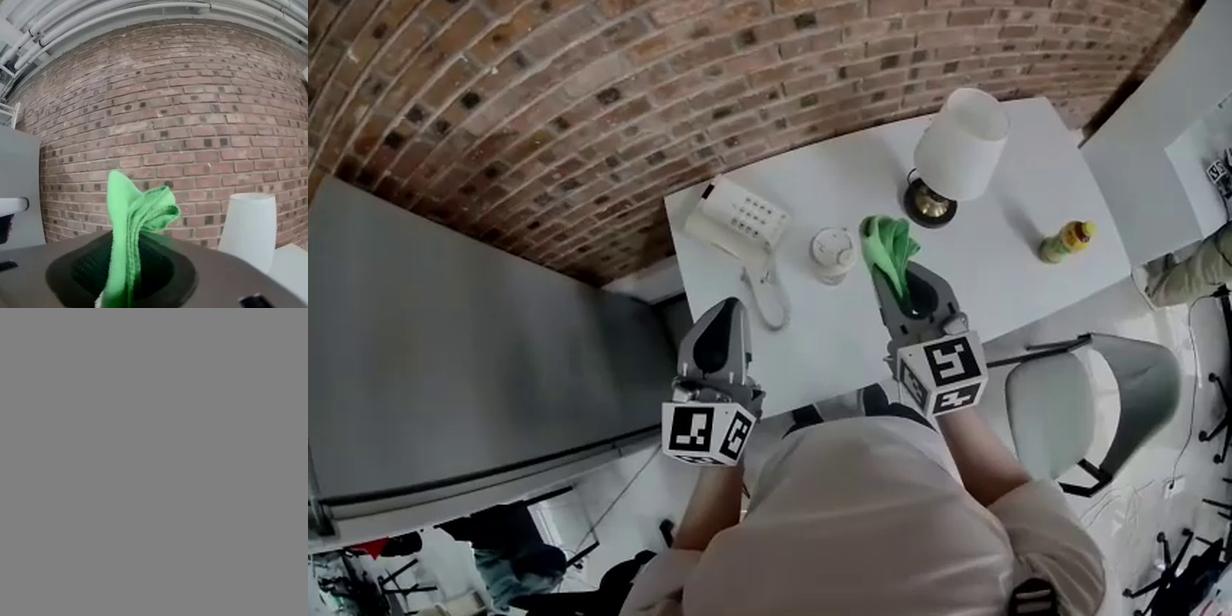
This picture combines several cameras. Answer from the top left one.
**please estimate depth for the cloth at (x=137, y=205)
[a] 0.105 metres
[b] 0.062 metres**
a

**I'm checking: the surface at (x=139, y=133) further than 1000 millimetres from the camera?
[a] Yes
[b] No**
b

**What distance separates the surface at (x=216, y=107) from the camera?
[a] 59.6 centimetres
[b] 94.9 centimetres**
a

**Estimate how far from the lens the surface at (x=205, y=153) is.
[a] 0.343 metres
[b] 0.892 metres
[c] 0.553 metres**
c

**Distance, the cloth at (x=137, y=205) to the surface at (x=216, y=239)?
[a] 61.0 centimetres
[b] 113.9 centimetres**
a

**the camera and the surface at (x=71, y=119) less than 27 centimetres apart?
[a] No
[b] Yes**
a

